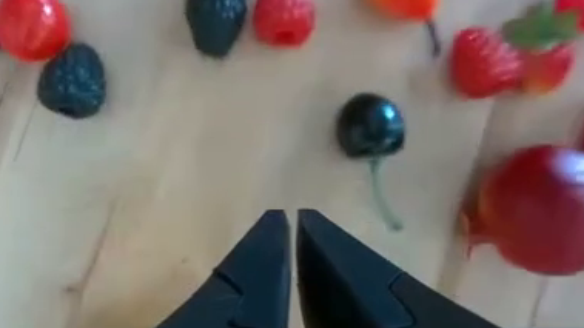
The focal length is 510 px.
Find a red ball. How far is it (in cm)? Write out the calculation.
Pixel: (552, 208)
Endpoints: (553, 147), (553, 274)
Size in the image = 274 - 147 = 127 px
Physical size ≈ 4.4 cm
Depth = focal length × physical size / size in the image = 510 × 4.4 / 127 = 17.7 cm
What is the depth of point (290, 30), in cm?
18.0
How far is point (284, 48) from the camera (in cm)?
19.7
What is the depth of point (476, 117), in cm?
20.4
